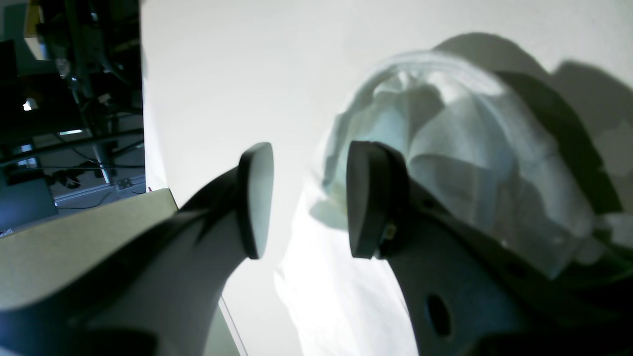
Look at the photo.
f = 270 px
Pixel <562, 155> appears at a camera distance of 8.8 cm.
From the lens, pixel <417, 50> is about 11.5 cm away.
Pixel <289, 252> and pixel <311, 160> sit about 11.6 cm from each other.
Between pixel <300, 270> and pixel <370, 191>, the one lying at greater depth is pixel <300, 270>.
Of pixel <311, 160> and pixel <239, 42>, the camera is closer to pixel <311, 160>.
